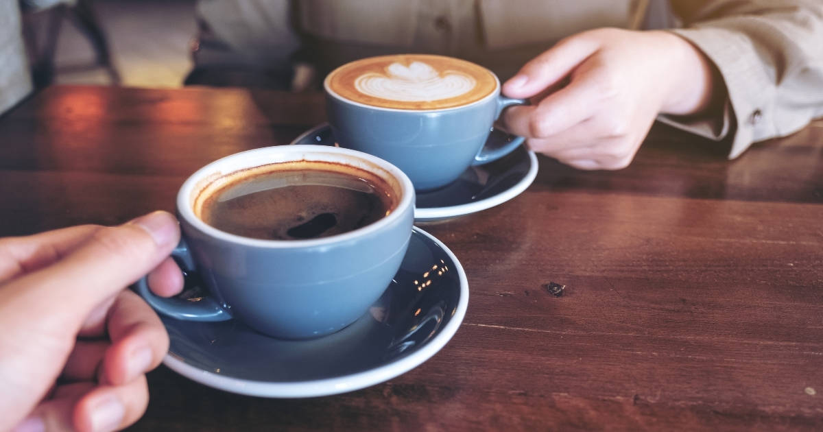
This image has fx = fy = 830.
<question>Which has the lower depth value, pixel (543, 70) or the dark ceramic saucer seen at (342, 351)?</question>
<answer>The dark ceramic saucer seen at (342, 351) is closest.</answer>
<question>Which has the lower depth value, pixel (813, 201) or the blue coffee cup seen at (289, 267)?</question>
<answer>The blue coffee cup seen at (289, 267) is closest.</answer>
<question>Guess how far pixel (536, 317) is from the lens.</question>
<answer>Somewhere near 38.6 centimetres.</answer>
